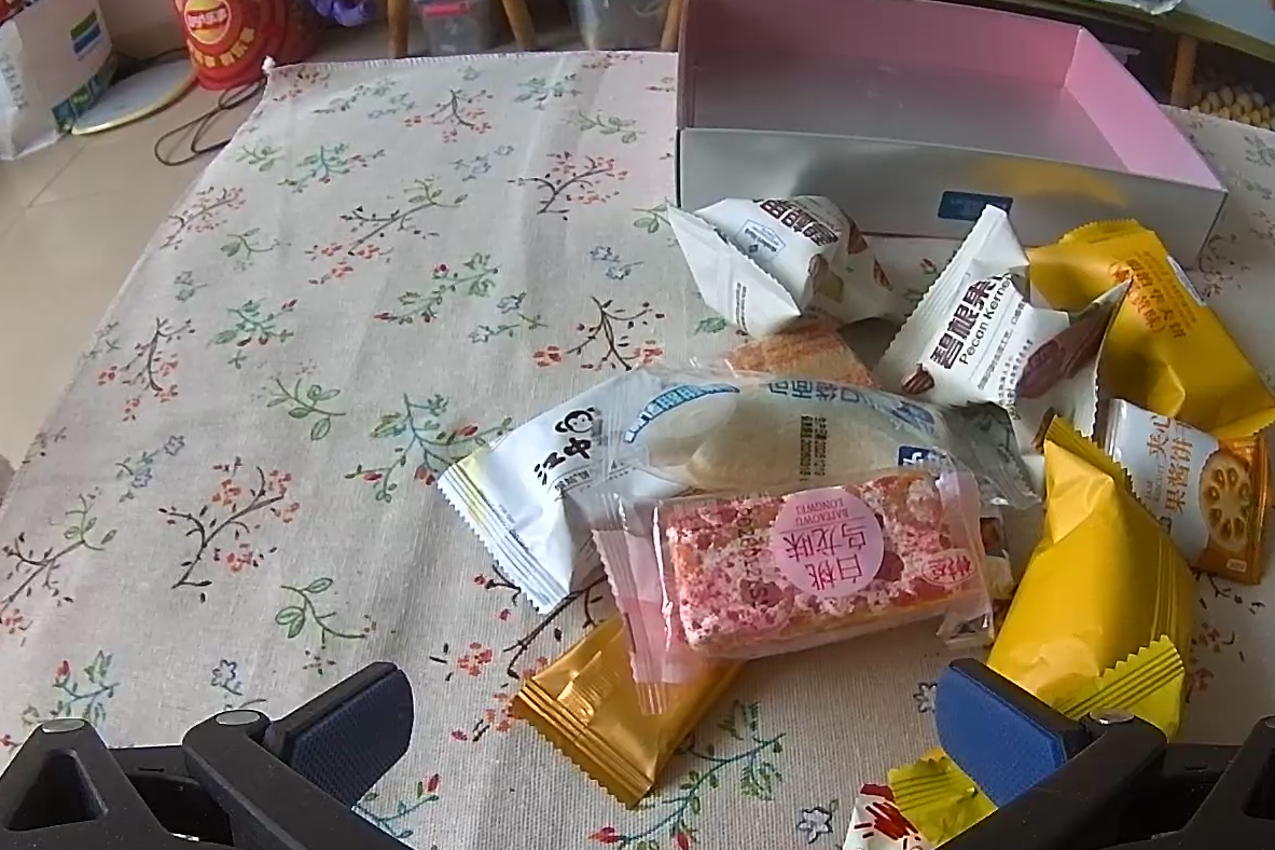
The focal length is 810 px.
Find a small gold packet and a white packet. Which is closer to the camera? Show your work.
Small gold packet: pixel (581, 700), depth ≈ 20.0 cm
White packet: pixel (767, 262), depth ≈ 26.2 cm
Comparison: 20.0 < 26.2
Closer to the camera: small gold packet
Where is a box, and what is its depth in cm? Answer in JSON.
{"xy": [911, 111], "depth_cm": 39.8}
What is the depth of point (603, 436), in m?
0.234
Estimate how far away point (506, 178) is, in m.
0.358
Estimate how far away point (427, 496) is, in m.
0.248
